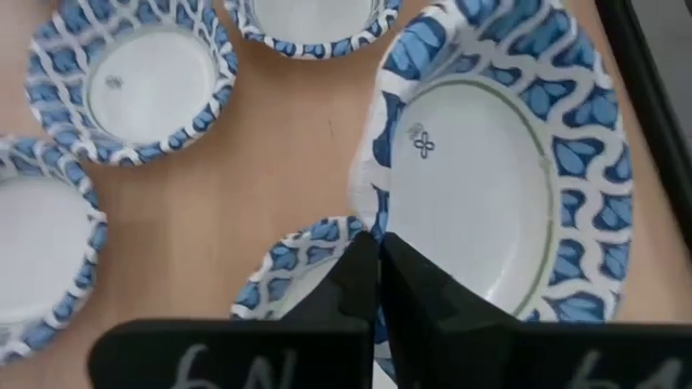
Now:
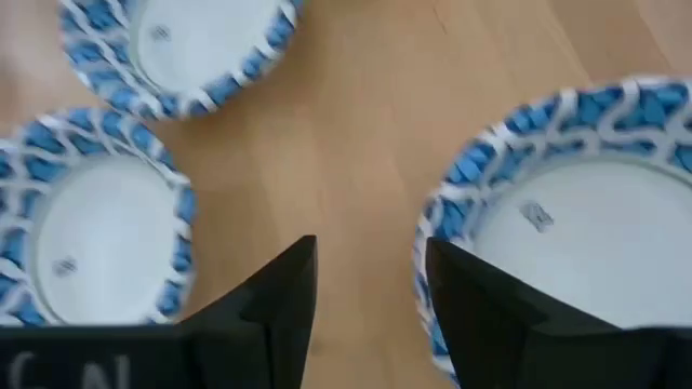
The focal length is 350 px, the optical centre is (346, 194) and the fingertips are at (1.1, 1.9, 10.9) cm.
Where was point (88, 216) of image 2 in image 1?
[8, 224]
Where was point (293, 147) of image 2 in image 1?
[199, 204]
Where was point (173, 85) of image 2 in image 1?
[115, 132]
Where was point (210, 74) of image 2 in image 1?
[147, 129]
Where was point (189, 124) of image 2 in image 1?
[117, 171]
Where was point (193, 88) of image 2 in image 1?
[128, 143]
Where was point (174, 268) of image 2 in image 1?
[76, 284]
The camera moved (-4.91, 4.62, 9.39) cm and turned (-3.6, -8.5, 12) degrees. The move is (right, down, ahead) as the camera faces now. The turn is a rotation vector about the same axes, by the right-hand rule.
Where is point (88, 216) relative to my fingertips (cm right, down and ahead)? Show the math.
In image 1: (8, 224)
Lens distortion: small
Without the rotation = (8, 224) rotated by (3.6, 8.5, -12) degrees = (108, 256)
Shift in y = 256 - 216 = 40 px
Pixels from centre = 256 - 194 = 62 px
Depth = (focal length * move down - pixels from centre * move ahead) / shift = (350 * 4.62 - 62 * 9.39) / 40 = (1617 - 582.18) / 40 = 1034.82 / 40 = 25.9 cm
Right of the camera ~ -19.3 cm
Down from the camera ~ 1.7 cm
Offset = (right, down, depth) - fingertips = (-19.3, 1.7, 25.9) - (1.1, 1.9, 10.9) = (-20.4, -0.2, 15.0) cm
Would closing now pinch that exact spot? no
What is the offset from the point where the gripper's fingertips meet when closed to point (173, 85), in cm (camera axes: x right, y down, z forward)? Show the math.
In image 1: (115, 132)
Lens distortion: small
Without the rotation = (115, 132) rotated by (3.6, 8.5, -12) degrees = (172, 156)
Shift in y = 156 - 85 = 71 px
Pixels from centre = 156 - 194 = -38 px
Depth = (focal length * move down - pixels from centre * move ahead) / shift = (350 * 4.62 - (-38) * 9.39) / 71 = (1617 - (-356.82)) / 71 = 1973.82 / 71 = 27.8 cm
Right of the camera = (x - centre x) * depth / focal length = (173 - 346) * 27.8 / 350 = -13.7 cm
Down from the camera = (y - centre y) * depth / focal length = (85 - 194) * 27.8 / 350 = -8.7 cm
Offset = (right, down, depth) - fingertips = (-13.7, -8.7, 27.8) - (1.1, 1.9, 10.9) = (-14.8, -10.6, 16.9) cm
Would closing now pinch that exact spot? no
